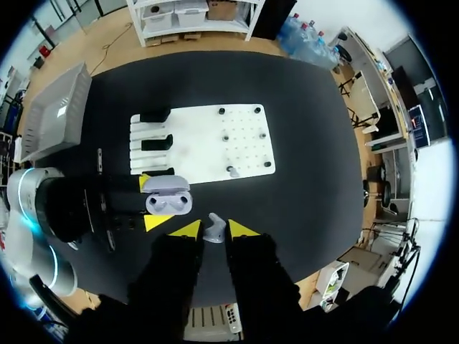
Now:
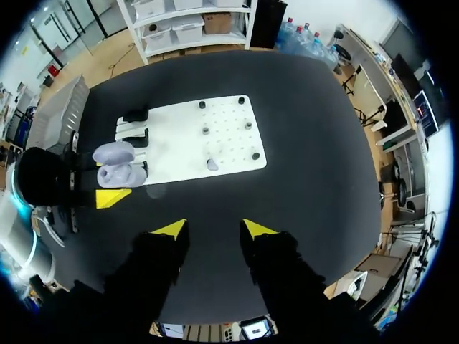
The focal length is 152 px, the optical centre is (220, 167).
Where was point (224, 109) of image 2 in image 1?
[242, 117]
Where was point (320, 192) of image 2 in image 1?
[315, 195]
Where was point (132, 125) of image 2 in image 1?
[148, 125]
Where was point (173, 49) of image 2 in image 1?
[172, 32]
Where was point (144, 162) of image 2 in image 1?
[171, 169]
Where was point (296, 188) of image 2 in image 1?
[296, 191]
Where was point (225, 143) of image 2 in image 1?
[242, 151]
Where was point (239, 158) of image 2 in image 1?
[253, 165]
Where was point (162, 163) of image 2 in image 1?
[184, 166]
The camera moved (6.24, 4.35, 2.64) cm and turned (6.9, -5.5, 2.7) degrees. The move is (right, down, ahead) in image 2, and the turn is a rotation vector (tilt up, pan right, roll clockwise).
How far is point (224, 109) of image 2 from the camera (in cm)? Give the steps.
In image 1: (242, 117)
Lens distortion: small
Corrected for the turn = (242, 117) rotated by (-6.9, 5.5, -2.7) degrees = (254, 135)
Parallax in x = 254 - 224 = 30 px
Pixels from centre = 254 - 220 = 34 px
Depth = (focal length * move right - pixels from centre * move ahead) / parallax = (152 * 6.24 - 34 * 2.64) / 30 = (948.48 - 89.76) / 30 = 858.72 / 30 = 28.6 cm
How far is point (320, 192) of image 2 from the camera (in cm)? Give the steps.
In image 1: (315, 195)
Lens distortion: too large to triangulate
Estimated depth ≈ 25.8 cm
